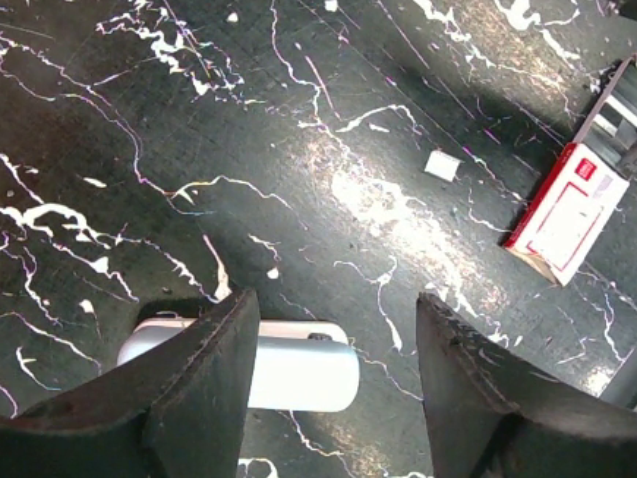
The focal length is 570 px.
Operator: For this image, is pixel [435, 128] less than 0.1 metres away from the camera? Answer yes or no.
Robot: No.
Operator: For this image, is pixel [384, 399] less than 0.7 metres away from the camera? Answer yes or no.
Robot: Yes.
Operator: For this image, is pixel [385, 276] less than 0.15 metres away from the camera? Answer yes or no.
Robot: No.
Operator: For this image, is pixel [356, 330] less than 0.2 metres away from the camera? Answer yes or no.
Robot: No.
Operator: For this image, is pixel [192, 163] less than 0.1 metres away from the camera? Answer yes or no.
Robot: No.
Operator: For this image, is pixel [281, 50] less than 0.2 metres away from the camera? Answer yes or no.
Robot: No.
